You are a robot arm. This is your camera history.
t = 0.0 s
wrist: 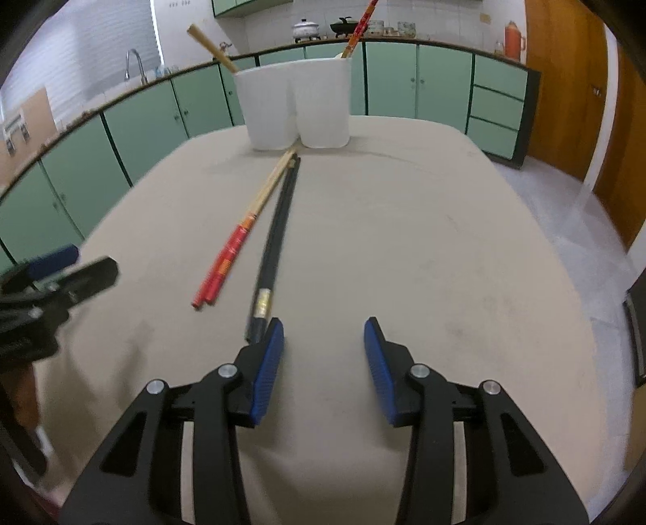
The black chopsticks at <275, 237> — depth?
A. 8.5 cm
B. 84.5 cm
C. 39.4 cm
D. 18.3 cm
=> D.
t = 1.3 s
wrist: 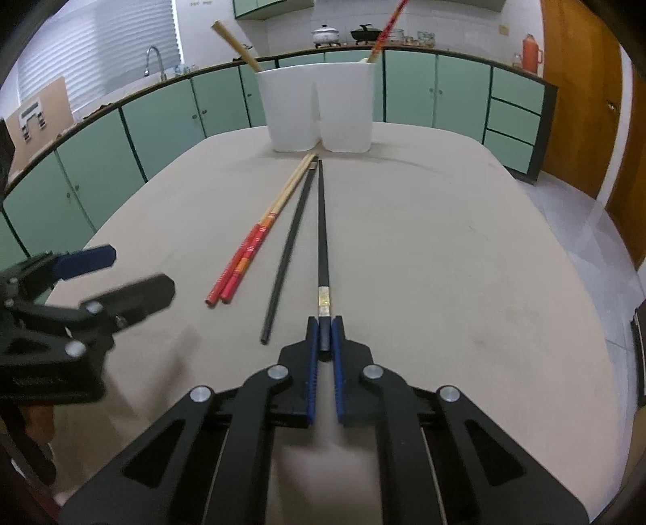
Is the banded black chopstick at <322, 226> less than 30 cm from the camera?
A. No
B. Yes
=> B.
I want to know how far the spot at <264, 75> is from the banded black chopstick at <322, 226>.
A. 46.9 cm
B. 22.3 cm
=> B.
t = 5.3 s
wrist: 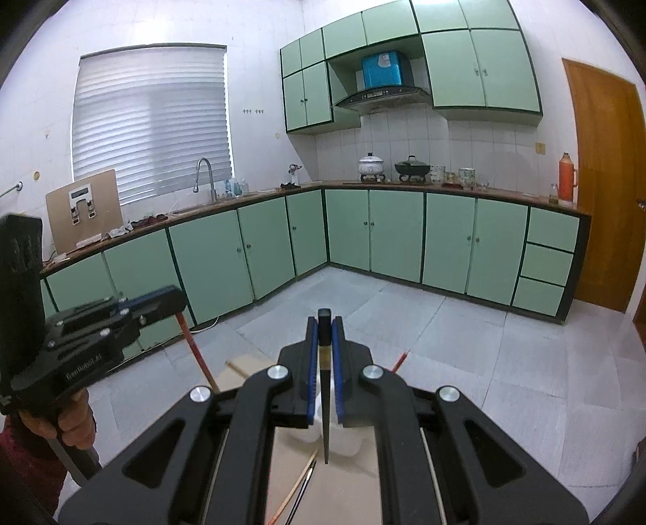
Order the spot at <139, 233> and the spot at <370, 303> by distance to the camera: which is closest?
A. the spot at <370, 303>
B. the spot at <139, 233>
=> B.
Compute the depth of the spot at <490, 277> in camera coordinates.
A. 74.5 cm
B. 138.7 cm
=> B.
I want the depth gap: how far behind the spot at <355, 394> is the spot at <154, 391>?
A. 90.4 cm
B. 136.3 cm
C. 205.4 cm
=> A.
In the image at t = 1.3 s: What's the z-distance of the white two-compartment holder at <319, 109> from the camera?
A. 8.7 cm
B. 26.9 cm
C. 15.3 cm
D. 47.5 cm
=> B.
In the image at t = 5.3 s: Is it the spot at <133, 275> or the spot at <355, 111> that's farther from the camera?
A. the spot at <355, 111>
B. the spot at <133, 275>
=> A.
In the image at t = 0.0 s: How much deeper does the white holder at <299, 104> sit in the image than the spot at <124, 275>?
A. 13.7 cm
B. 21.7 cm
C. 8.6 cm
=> C.
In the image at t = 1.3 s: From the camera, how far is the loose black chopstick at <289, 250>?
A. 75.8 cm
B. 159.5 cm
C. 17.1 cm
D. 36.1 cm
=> C.
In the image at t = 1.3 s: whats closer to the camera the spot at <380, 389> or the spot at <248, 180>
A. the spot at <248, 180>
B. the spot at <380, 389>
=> B.
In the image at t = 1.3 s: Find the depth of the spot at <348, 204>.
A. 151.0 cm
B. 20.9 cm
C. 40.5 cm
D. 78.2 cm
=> B.
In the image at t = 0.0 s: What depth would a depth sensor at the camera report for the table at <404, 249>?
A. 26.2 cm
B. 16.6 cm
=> B.
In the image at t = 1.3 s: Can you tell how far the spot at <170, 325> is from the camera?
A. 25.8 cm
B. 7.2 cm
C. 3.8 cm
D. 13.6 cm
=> D.
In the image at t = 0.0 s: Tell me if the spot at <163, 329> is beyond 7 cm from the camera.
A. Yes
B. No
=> A.
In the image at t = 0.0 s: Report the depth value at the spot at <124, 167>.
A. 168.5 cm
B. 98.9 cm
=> B.
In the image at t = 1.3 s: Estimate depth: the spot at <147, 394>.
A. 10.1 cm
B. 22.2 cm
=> A.
